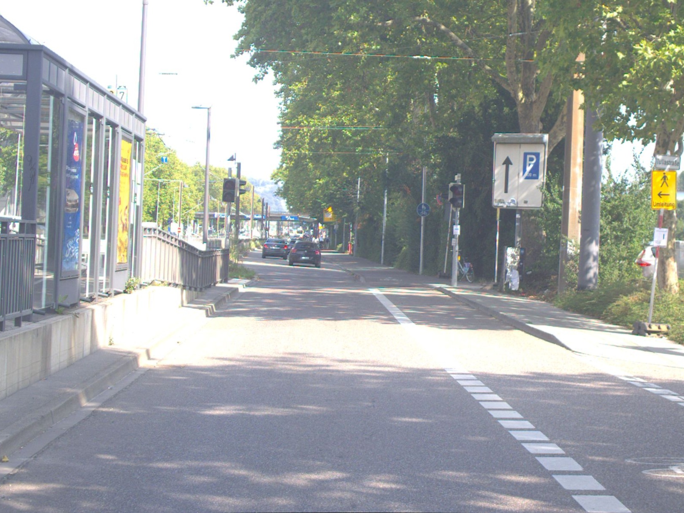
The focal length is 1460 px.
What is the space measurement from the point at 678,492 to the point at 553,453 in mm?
1498

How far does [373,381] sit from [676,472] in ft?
18.8

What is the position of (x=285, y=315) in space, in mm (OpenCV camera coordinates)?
(-999, 1033, 25740)

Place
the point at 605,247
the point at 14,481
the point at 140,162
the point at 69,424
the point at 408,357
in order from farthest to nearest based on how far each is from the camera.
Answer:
the point at 605,247, the point at 140,162, the point at 408,357, the point at 69,424, the point at 14,481

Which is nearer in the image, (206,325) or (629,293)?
(206,325)

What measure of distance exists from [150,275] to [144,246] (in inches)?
20.2

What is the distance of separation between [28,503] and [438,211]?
189ft

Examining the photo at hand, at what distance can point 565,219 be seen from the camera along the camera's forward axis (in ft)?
124

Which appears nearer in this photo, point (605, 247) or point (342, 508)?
point (342, 508)

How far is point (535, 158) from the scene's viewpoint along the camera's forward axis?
129 feet

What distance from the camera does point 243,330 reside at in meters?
21.8

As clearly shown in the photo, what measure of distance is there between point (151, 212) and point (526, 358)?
6732 mm

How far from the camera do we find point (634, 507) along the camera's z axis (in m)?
8.12

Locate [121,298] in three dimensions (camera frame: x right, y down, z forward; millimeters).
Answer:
(-2667, 509, 17729)

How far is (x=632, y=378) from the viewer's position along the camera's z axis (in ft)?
50.7

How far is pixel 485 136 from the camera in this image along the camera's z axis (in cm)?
4740

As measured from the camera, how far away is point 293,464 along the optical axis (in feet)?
30.5

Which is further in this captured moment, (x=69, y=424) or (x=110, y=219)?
(x=110, y=219)

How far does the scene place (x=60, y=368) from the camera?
13.8 meters

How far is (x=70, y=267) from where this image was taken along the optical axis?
15.1 m

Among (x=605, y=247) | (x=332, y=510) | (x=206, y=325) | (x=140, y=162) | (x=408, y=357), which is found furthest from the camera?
(x=605, y=247)

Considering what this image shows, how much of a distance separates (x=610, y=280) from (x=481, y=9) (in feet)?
48.2

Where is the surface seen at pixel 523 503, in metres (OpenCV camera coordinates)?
(1.01, 1.37, 8.17)
